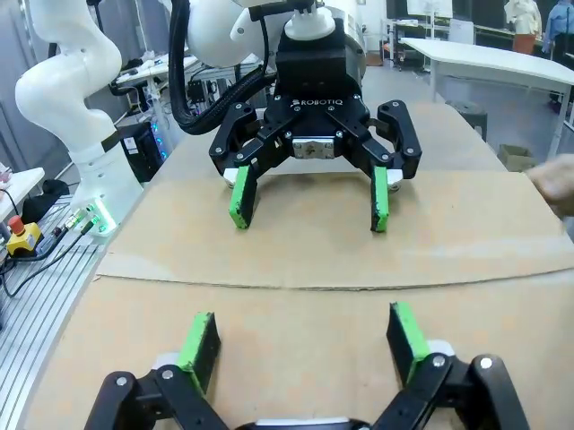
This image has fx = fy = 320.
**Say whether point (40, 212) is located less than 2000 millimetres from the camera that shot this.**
yep

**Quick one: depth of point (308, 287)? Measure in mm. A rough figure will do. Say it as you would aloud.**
one hundred sixty-three millimetres

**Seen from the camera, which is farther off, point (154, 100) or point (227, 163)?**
point (154, 100)

